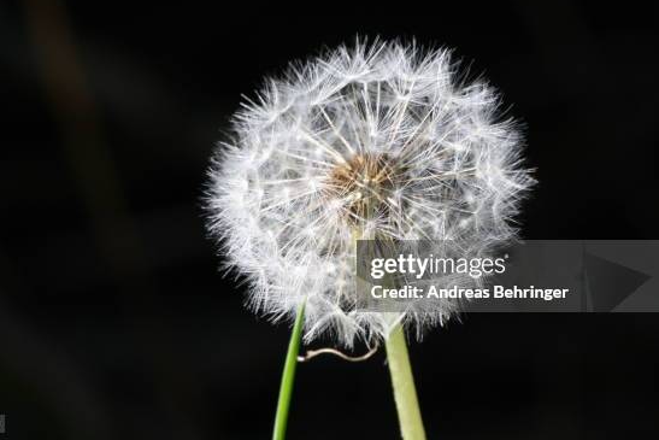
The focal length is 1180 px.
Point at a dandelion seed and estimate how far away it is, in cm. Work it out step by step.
Location: (362, 179)
Endpoints: (227, 253), (496, 104)
Apparent span = sqrt((496 - 227)^2 + (253 - 104)^2) = 308 px
True span ≈ 4.3 cm
Depth = focal length * true span / apparent span = 1180 * 4.3 / 308 = 16.5 cm
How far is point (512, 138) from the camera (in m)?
0.163
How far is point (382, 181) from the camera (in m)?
0.155
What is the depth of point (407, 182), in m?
0.155
